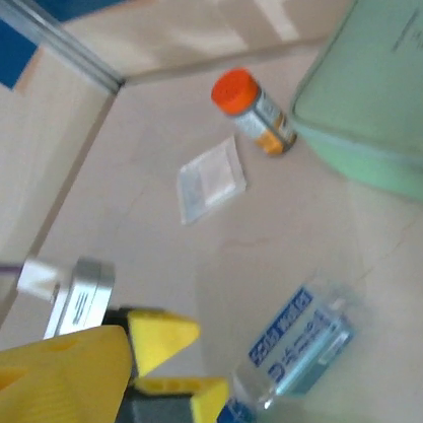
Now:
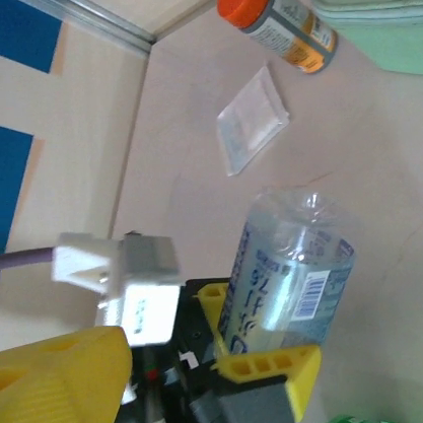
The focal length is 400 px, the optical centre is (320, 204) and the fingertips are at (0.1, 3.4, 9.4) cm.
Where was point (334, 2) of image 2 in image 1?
[306, 121]
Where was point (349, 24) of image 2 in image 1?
[312, 137]
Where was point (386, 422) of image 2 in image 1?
out of view
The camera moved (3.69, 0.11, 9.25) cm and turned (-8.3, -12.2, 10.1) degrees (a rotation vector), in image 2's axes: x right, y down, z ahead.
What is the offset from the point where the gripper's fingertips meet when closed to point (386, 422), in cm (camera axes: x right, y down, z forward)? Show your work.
Match in image 1: out of view, so can't triangulate
Estimated depth ≈ 25.3 cm
Right of the camera = (x - centre x) · depth / focal length = (386 - 320) · 25.3 / 400 = 4.2 cm
Down from the camera = (y - centre y) · depth / focal length = (422 - 204) · 25.3 / 400 = 13.8 cm
From the fingertips = (right, down, depth) - fingertips = (4.2, 13.8, 25.3) - (0.1, 3.4, 9.4) = (4.1, 10.4, 15.9) cm
Between the fingers? no
